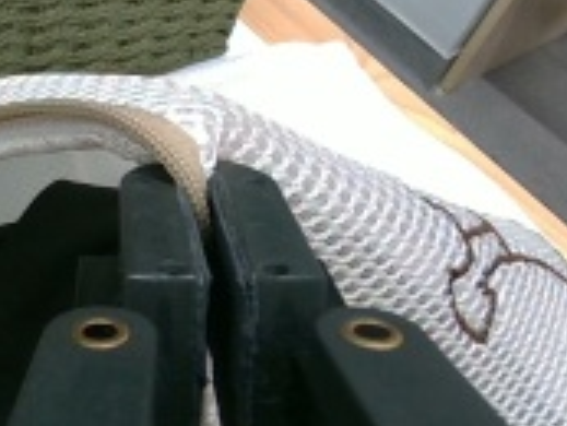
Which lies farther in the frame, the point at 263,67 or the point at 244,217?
the point at 263,67

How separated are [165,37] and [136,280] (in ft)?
1.010

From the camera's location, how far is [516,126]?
5.120 ft

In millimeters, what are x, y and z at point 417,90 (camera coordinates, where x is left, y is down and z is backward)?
(-263, -253, -1526)

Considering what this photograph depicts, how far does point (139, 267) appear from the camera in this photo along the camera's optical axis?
79 millimetres

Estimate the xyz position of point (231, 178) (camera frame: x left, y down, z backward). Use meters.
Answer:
(0.008, -0.005, -0.105)

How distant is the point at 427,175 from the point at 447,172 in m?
0.013

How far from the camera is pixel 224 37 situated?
0.407 m

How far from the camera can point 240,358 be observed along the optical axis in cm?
7.9

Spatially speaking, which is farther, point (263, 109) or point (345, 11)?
point (345, 11)

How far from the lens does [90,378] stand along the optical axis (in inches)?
2.45

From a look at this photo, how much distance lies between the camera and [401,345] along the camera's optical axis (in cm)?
7.3

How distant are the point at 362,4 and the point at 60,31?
4.393 feet

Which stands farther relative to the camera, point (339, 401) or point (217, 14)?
point (217, 14)

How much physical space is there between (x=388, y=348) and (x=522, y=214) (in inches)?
14.29

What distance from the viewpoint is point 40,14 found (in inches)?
11.32

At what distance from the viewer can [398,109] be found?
43.3 centimetres
